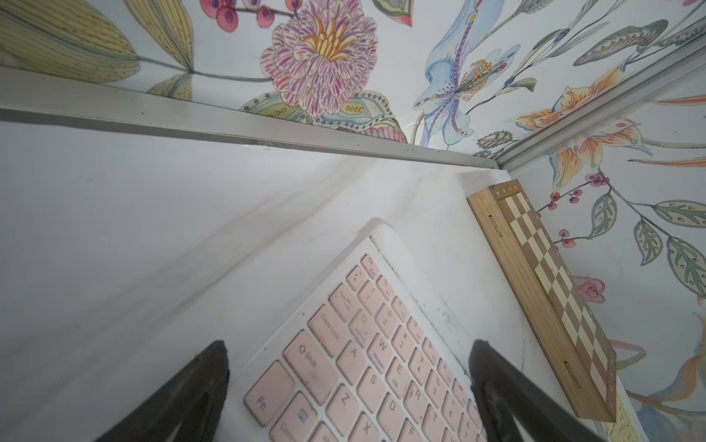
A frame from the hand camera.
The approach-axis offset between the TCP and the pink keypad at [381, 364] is 2.8 centimeters.
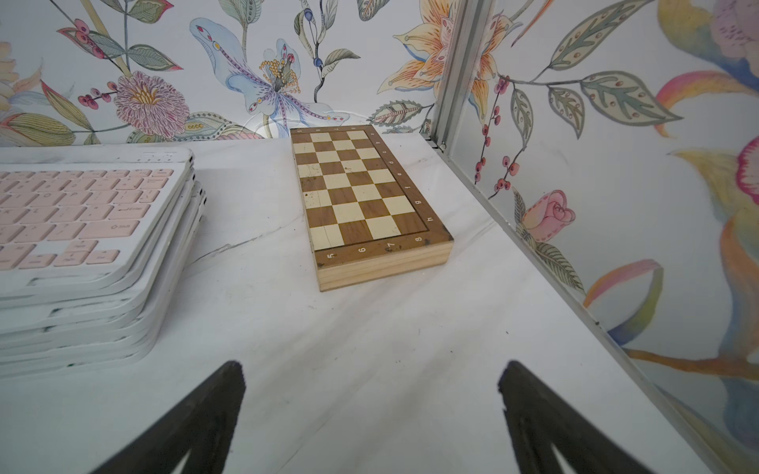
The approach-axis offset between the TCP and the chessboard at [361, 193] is 20.4 centimeters.
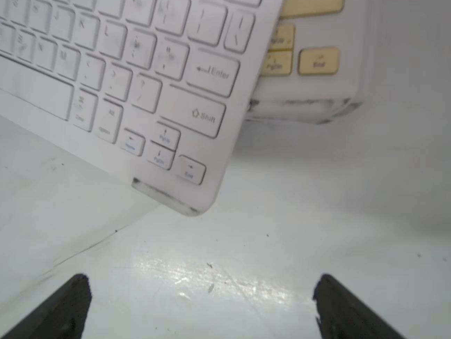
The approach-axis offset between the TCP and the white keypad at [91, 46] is 6.9 centimeters.
